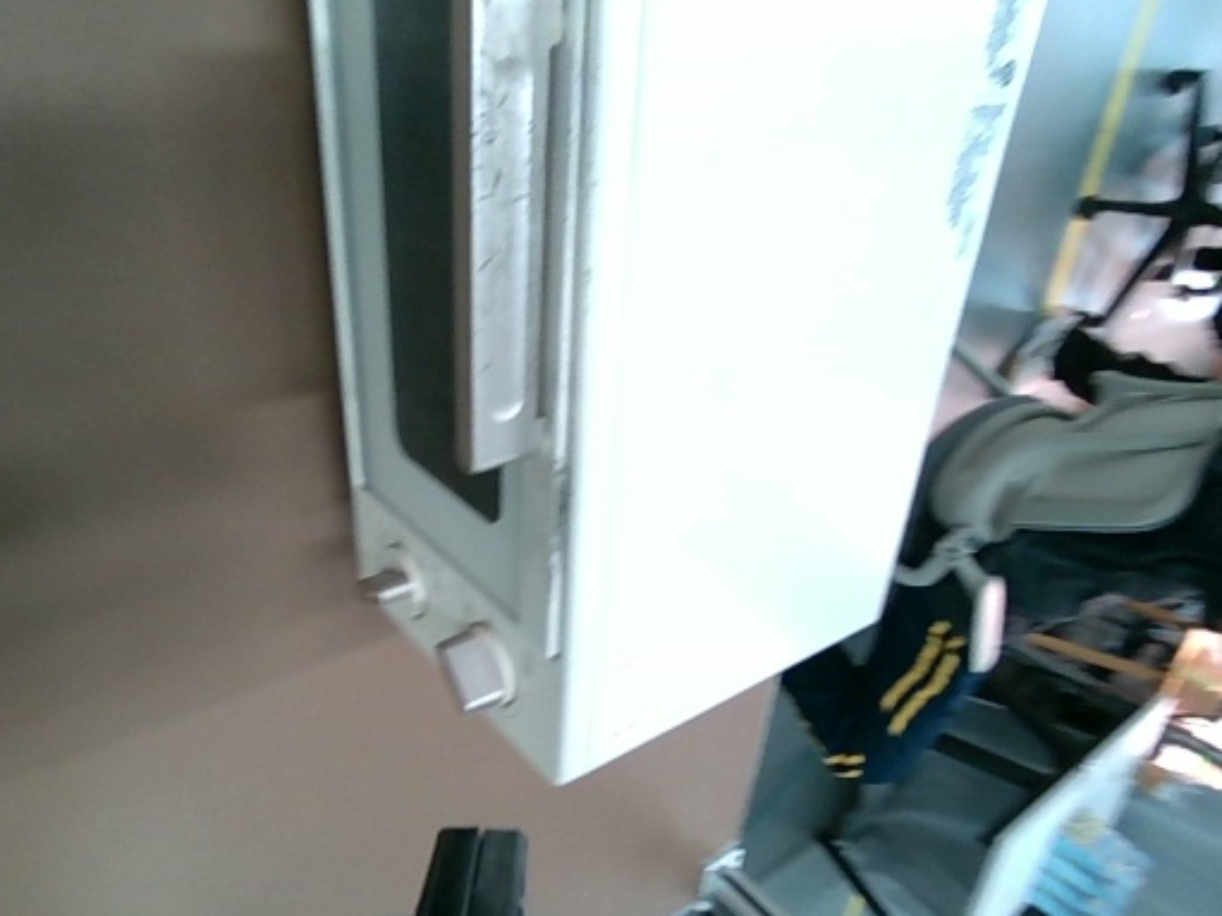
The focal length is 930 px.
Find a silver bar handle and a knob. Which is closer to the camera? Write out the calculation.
Silver bar handle: pixel (508, 20), depth: about 22.6 cm
Knob: pixel (477, 661), depth: about 37.5 cm
Depths: 22.6 < 37.5
Closer: silver bar handle
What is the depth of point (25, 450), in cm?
38.0
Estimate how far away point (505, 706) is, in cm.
38.3
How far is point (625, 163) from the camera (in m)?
0.25
